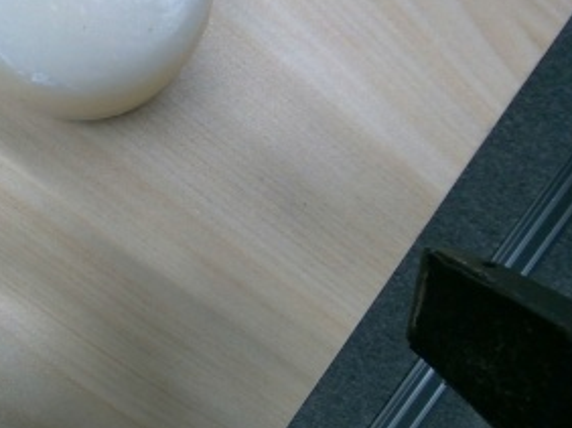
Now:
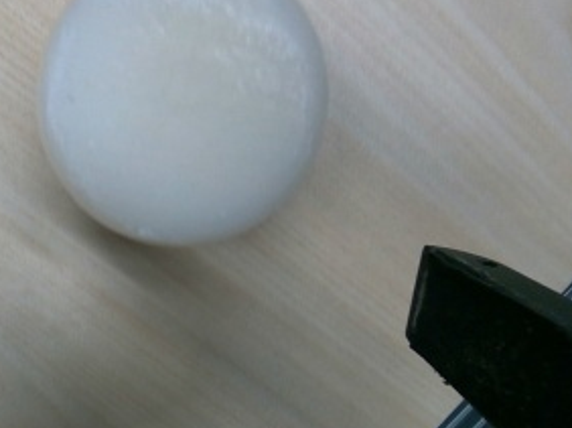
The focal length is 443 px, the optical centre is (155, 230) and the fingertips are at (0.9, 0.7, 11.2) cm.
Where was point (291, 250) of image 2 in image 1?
[201, 148]
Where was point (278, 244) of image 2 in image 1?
[187, 140]
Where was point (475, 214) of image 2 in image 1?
[370, 112]
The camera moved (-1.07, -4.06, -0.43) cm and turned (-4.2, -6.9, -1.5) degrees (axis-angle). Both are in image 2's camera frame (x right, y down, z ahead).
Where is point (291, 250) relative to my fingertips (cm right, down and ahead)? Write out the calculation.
Match in image 1: (201, 148)
Lens distortion: small
With the camera's turn undone = (201, 148) rotated by (4.2, 6.9, 1.5) degrees = (260, 114)
Disparity in y = 114 - 250 = -136 px
Pixels from centre = 114 - 230 = -116 px
Depth = (focal length × move down - pixels from centre × move ahead) / disparity = (443 × (-4.06) - (-116) × (-0.43)) / (-136) = (-1798.58 - 49.88) / (-136) = -1848.46 / (-136) = 13.6 cm
Right of the camera = (x - centre x) × depth / focal length = (291 - 155) × 13.6 / 443 = 4.2 cm
Down from the camera = (y - centre y) × depth / focal length = (250 - 230) × 13.6 / 443 = 0.6 cm
Offset = (right, down, depth) - fingertips = (4.2, 0.6, 13.6) - (0.9, 0.7, 11.2) = (3.3, -0.1, 2.4) cm
Is that point where the fingertips would close? no
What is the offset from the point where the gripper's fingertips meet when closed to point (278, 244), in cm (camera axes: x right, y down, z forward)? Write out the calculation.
Match in image 1: (187, 140)
Lens distortion: small
With the camera's turn undone = (187, 140) rotated by (4.2, 6.9, 1.5) degrees = (245, 105)
Disparity in y = 105 - 244 = -139 px
Pixels from centre = 105 - 230 = -125 px
Depth = (focal length × move down - pixels from centre × move ahead) / disparity = (443 × (-4.06) - (-125) × (-0.43)) / (-139) = (-1798.58 - 53.75) / (-139) = -1852.33 / (-139) = 13.3 cm
Right of the camera = (x - centre x) × depth / focal length = (278 - 155) × 13.3 / 443 = 3.7 cm
Down from the camera = (y - centre y) × depth / focal length = (244 - 230) × 13.3 / 443 = 0.4 cm
Offset = (right, down, depth) - fingertips = (3.7, 0.4, 13.3) - (0.9, 0.7, 11.2) = (2.8, -0.3, 2.1) cm
Is that point where the fingertips would close? no
